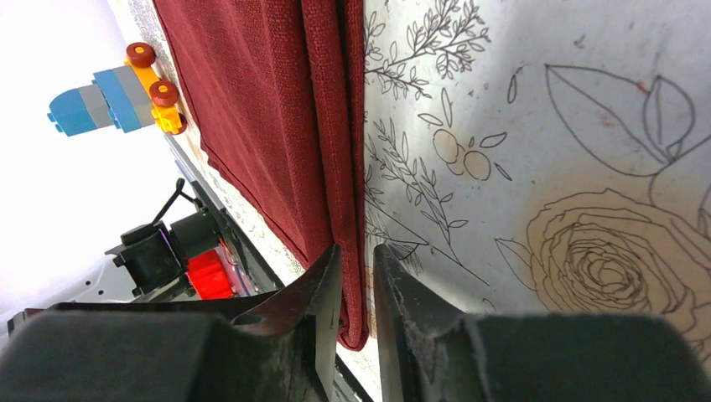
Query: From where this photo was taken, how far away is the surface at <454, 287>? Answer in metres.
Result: 0.122 m
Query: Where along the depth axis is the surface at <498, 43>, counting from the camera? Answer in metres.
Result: 0.072 m
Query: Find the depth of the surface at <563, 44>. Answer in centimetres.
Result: 6.3 cm
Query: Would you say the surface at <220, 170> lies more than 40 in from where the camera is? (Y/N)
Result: N
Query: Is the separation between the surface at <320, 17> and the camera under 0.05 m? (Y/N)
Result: N
